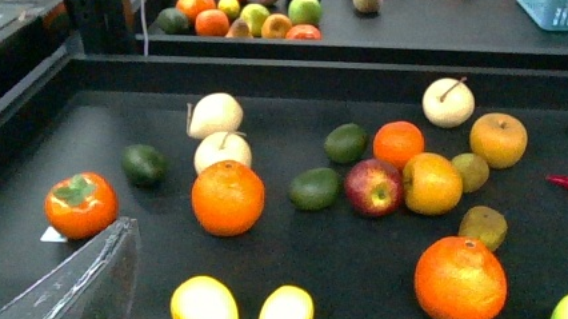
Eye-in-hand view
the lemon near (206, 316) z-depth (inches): 21.5
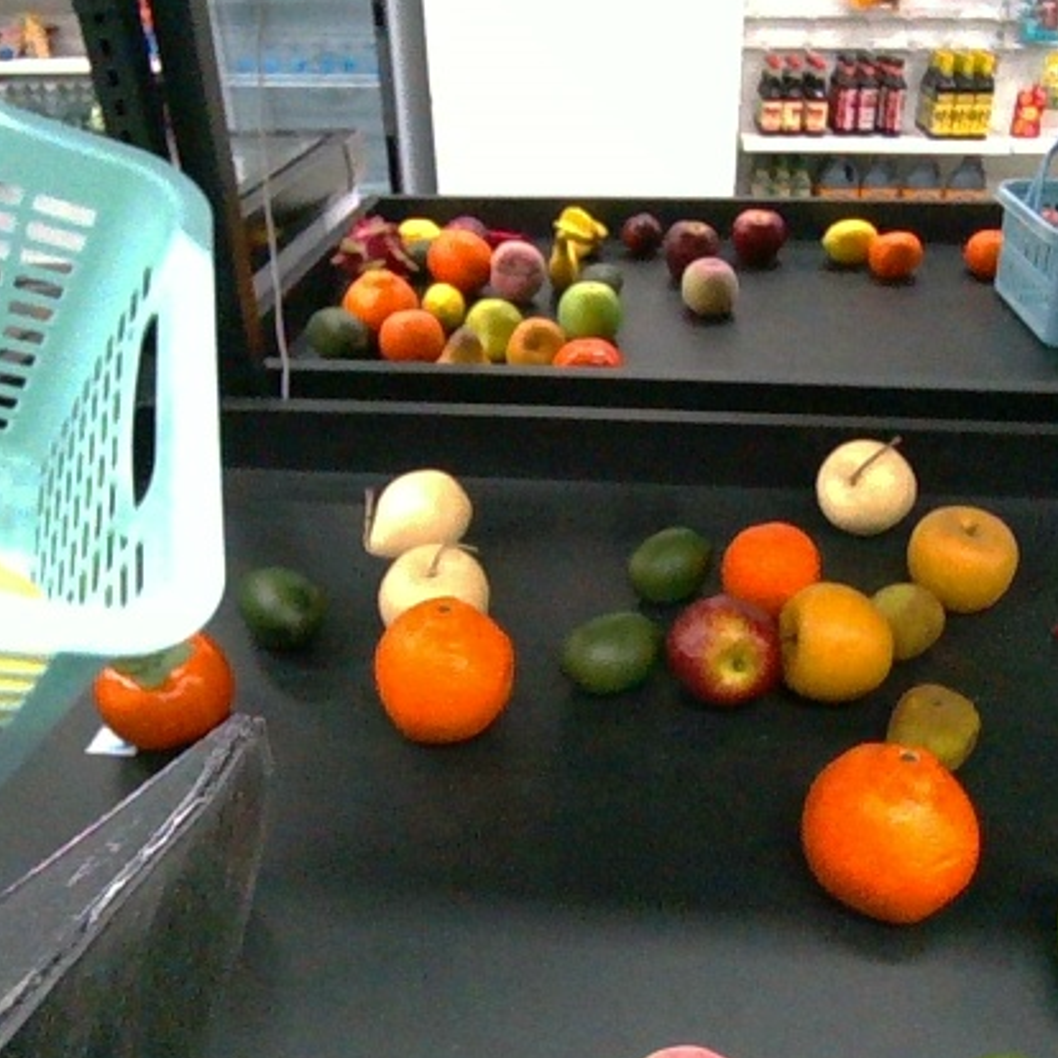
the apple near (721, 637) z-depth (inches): 28.3
